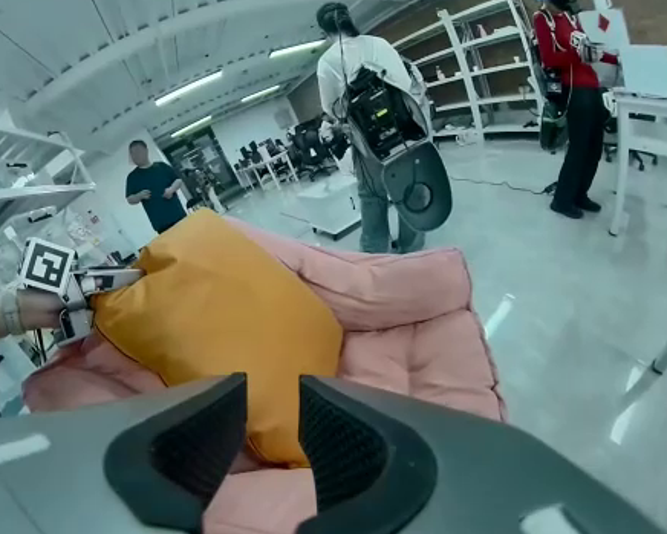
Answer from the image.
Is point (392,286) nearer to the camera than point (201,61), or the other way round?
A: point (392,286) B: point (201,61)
A
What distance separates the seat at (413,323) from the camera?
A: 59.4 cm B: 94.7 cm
A
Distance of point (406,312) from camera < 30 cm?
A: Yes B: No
B
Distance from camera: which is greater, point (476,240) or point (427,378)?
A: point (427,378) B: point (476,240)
B
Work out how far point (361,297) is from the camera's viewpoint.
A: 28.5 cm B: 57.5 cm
B
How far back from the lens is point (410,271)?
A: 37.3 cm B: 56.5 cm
B
